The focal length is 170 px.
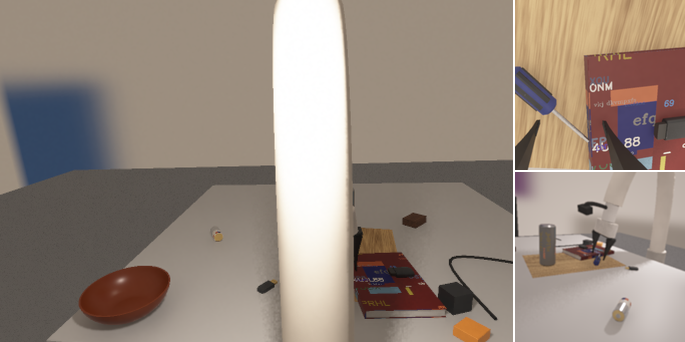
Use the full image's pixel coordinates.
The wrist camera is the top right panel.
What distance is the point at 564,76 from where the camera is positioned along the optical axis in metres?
0.178

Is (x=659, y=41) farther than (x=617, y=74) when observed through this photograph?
Yes

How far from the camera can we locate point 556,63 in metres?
0.171

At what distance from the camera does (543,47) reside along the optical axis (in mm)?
164

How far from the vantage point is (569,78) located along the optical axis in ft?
0.589

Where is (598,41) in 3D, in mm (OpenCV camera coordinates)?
(-1, -45, 179)

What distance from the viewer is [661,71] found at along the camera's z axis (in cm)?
19.1

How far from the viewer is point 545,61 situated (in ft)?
0.550

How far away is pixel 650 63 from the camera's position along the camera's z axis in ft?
0.607

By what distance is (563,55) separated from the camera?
17.2 cm

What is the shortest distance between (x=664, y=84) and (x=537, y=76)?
0.450 feet

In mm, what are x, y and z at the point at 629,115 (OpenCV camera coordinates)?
(33, 34, 195)

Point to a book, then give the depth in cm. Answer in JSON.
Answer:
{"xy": [643, 103], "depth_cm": 19.6}

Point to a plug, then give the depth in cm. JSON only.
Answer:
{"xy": [673, 128], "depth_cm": 20.3}

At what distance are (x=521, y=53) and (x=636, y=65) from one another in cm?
11.7

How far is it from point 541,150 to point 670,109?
157 millimetres

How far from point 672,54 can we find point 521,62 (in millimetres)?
155

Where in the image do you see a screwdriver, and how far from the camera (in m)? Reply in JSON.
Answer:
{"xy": [535, 95], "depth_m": 0.152}

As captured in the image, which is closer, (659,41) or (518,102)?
(518,102)
